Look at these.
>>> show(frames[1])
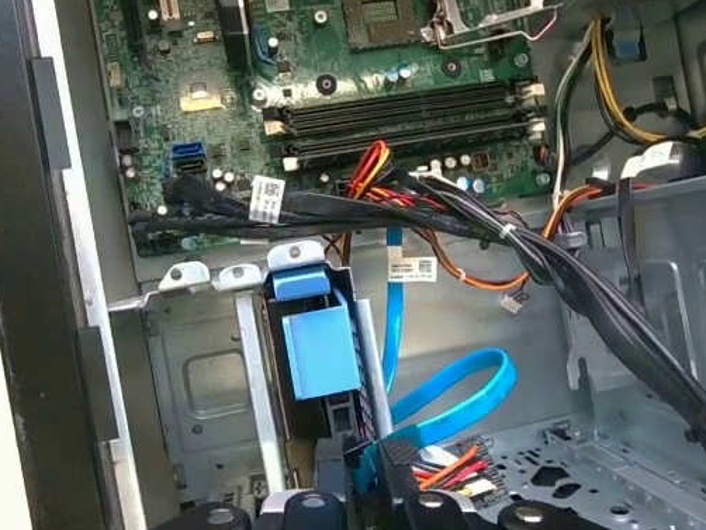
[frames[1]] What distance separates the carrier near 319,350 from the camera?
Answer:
approximately 6.8 inches
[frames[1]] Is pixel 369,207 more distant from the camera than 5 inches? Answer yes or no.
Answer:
yes
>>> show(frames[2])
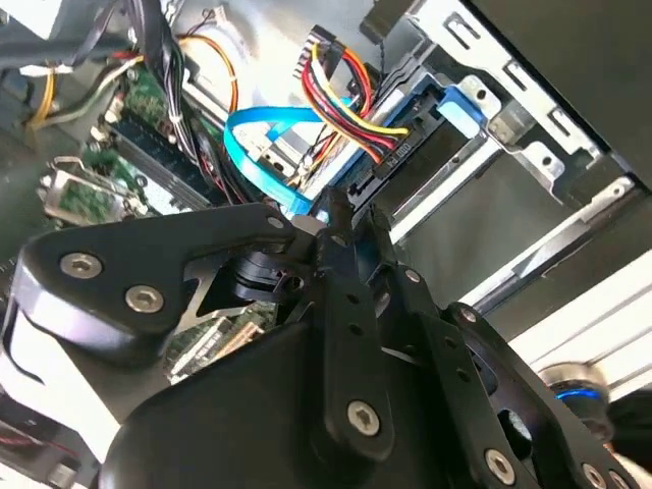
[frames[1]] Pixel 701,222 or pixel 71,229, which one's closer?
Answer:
pixel 71,229
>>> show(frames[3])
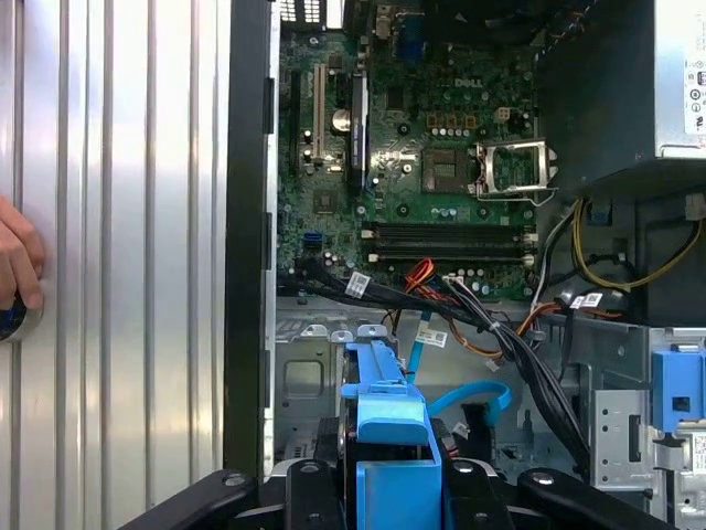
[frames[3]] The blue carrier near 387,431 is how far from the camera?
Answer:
approximately 4.6 inches
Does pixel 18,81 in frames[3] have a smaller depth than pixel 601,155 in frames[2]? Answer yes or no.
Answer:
no
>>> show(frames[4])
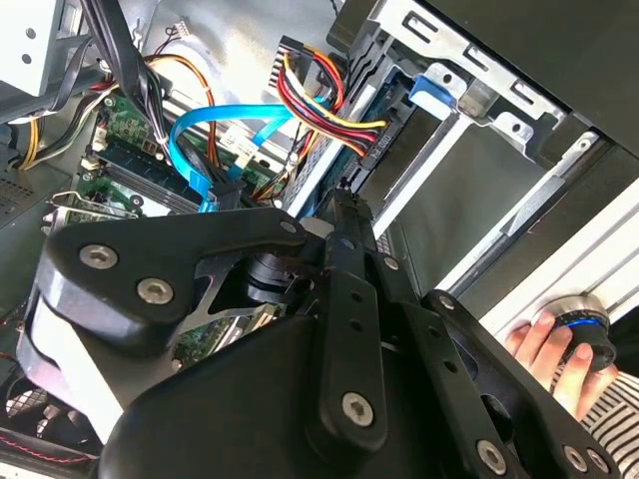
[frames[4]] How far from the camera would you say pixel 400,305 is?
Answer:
approximately 3.9 inches
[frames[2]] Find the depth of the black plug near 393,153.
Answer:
approximately 6.0 inches
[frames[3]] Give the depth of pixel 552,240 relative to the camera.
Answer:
approximately 15.9 inches
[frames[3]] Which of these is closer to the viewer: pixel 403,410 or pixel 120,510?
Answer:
pixel 403,410
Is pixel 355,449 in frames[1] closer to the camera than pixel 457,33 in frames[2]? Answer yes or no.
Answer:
no
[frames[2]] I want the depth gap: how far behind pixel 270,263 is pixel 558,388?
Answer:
approximately 10.4 inches
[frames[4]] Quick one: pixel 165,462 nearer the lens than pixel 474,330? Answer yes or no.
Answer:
yes
